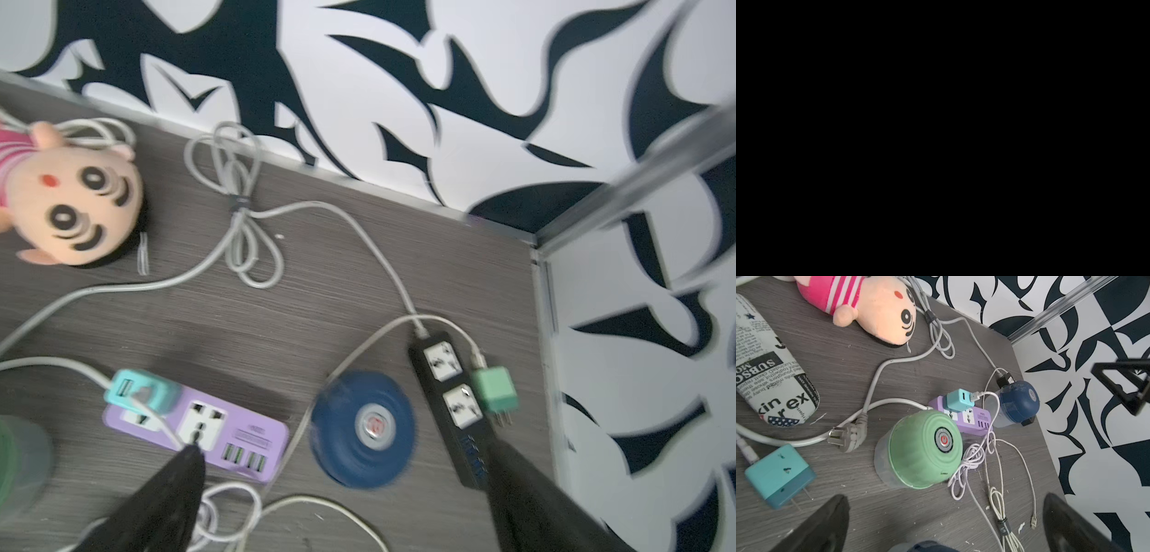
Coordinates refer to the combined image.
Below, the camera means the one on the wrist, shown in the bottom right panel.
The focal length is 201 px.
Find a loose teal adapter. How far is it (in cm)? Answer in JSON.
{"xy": [780, 476], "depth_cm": 19.1}
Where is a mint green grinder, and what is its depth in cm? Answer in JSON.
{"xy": [922, 450], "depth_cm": 21.3}
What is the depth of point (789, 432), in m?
0.232
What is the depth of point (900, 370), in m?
0.382
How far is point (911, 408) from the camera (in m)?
0.366
